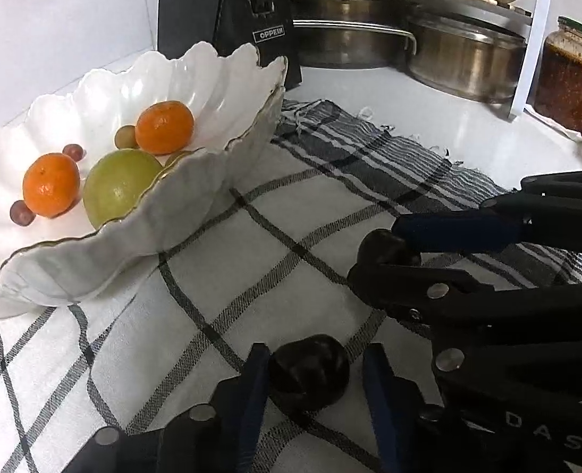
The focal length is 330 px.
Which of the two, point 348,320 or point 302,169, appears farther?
point 302,169

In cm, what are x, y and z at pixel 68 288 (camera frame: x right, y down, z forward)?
(-8.8, 1.8, 10.7)

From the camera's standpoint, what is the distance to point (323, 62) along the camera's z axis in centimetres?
38.2

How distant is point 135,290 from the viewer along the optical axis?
0.498 feet

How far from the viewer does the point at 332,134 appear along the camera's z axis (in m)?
0.247

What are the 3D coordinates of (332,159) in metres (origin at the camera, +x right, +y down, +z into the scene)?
(0.028, -0.054, 0.223)

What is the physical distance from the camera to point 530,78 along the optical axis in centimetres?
23.4

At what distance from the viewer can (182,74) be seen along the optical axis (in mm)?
261

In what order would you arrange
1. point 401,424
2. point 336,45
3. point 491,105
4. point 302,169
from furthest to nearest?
point 336,45, point 491,105, point 302,169, point 401,424

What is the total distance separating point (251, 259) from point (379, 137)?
5.88 inches

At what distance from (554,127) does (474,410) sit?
405 mm

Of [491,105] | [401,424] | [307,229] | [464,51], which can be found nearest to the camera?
[401,424]

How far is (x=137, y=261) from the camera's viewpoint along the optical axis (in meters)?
0.164

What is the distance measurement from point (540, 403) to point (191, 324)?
13.3 centimetres

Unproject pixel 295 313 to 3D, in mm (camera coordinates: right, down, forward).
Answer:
(2, 33, 139)

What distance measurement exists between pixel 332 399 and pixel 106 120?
30.3 cm

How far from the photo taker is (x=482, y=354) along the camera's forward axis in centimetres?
6.0

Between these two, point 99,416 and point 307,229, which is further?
point 307,229

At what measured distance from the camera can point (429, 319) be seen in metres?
0.085

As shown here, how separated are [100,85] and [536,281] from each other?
38.7cm

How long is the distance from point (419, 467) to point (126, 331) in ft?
0.435

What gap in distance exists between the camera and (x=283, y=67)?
176 millimetres

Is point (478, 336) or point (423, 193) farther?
point (423, 193)
